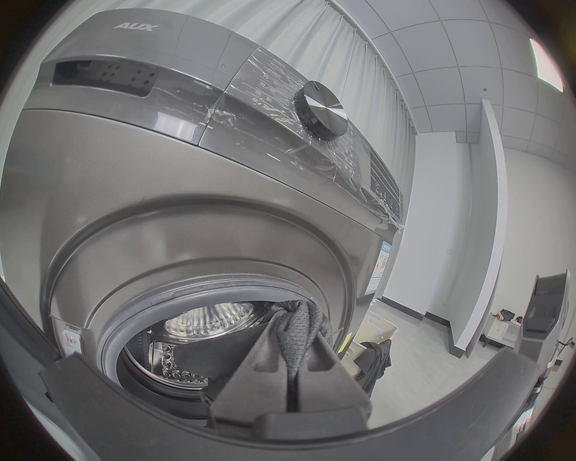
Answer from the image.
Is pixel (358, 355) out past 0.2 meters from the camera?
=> Yes
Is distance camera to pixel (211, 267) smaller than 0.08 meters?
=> No
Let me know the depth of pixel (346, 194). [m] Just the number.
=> 0.179
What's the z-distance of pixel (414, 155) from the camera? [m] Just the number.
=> 1.983
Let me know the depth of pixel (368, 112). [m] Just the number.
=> 1.057
